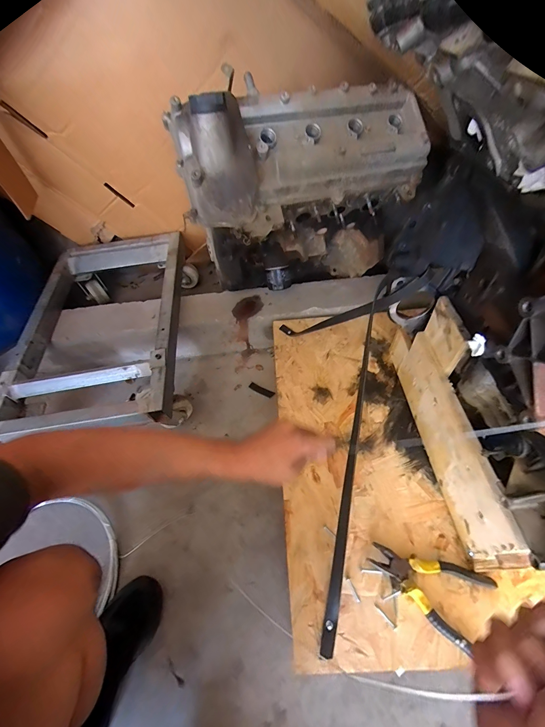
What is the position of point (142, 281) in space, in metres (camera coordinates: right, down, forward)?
(-0.554, -0.350, 1.254)

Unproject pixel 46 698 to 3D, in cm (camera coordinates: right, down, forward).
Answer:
(-19.5, 28.8, 25.2)

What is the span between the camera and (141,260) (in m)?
1.027

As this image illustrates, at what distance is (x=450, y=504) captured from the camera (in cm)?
54.1

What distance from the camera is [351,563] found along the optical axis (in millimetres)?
514

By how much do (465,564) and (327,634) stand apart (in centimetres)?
26.0

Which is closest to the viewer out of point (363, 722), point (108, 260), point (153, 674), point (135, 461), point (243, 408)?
point (135, 461)

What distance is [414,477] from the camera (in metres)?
0.591

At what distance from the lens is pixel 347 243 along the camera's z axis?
2.730 feet

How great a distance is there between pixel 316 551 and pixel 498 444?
1.142 feet

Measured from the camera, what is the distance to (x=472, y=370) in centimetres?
50.0

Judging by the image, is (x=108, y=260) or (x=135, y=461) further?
(x=108, y=260)

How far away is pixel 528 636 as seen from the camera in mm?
209

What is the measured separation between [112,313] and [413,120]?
2.983ft

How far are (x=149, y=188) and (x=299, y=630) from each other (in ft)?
3.992

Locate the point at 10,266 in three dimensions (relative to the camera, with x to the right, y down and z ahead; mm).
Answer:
(-752, -279, 842)

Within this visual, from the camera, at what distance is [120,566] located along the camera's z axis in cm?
65.5

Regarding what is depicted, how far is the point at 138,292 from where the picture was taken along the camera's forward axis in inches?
48.24

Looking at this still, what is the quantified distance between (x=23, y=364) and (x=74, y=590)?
71.9 cm

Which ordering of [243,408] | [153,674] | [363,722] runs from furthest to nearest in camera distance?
[243,408] → [153,674] → [363,722]

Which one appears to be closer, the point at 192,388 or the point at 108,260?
the point at 192,388

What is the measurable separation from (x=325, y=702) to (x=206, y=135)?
943 millimetres
